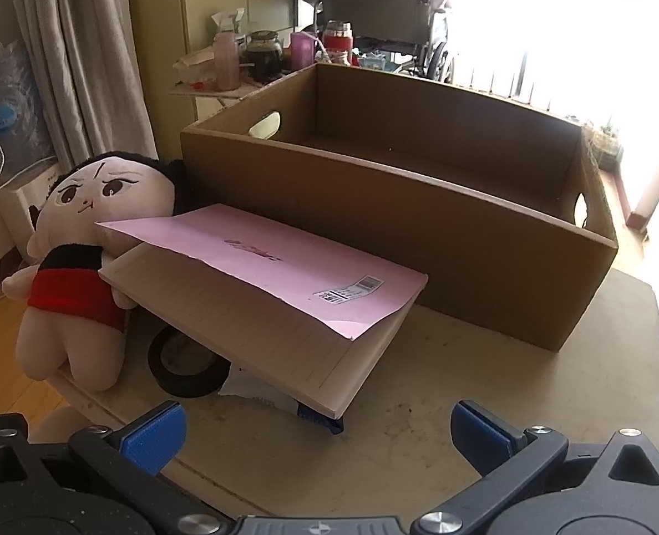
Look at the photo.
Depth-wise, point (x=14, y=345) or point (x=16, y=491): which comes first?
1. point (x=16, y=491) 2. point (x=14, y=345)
1
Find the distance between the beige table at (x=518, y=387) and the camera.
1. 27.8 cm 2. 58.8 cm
1
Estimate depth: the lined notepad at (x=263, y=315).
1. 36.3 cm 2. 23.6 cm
2
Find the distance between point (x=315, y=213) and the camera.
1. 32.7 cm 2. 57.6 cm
1
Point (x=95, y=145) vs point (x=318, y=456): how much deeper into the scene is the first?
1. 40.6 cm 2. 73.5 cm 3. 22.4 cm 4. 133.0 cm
2
